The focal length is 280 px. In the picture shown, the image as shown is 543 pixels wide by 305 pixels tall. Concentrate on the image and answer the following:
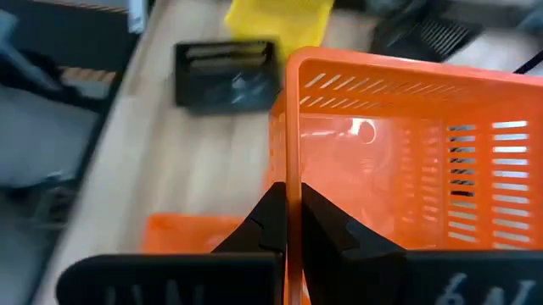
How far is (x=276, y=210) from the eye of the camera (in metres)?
0.080

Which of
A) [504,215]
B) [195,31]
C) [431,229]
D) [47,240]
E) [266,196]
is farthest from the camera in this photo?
[195,31]

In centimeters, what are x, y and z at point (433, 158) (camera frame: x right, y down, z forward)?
(12.1, 0.4, 20.4)

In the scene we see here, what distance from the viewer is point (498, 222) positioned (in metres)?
0.176

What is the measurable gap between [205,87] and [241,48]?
83 mm

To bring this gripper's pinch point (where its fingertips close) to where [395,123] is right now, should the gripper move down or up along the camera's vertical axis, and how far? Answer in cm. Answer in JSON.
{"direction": "up", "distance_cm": 4.0}

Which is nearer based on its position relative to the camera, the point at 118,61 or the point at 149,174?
the point at 149,174

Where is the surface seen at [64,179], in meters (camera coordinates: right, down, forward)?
(-0.277, 0.036, 0.371)

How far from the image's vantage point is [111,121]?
411 millimetres

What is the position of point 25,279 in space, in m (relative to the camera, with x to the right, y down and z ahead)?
(-0.290, 0.150, 0.327)

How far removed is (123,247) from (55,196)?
11.4cm

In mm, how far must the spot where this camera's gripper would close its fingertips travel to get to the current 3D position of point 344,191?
82

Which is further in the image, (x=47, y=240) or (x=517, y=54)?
(x=517, y=54)

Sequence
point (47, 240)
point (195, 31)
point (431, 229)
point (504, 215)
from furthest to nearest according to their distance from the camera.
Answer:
point (195, 31) → point (47, 240) → point (431, 229) → point (504, 215)

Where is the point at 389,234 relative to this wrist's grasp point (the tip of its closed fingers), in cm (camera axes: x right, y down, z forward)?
(7.3, 3.8, 8.2)

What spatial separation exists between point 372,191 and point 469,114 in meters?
0.085

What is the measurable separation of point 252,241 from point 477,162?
0.191 meters

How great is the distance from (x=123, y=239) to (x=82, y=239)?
5.4 centimetres

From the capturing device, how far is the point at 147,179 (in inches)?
15.07

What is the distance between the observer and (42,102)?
410 mm

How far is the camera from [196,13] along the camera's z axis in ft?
1.641

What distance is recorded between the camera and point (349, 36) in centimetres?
50.0

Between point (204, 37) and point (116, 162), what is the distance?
25.4 centimetres

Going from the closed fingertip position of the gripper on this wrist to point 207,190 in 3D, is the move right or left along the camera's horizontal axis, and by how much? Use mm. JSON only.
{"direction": "left", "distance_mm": 96}

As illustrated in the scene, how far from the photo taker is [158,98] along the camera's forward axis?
0.430m

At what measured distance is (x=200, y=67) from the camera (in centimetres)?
44.4

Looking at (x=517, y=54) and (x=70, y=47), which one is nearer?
(x=70, y=47)
